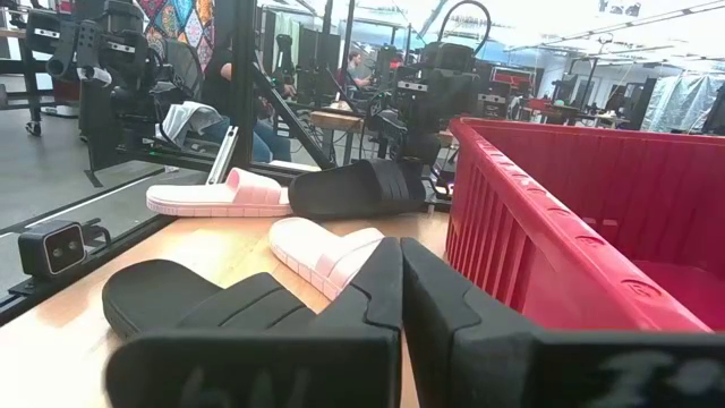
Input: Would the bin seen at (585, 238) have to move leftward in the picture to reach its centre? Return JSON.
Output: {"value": "yes"}
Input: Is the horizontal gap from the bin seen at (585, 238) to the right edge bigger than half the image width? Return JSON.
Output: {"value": "no"}
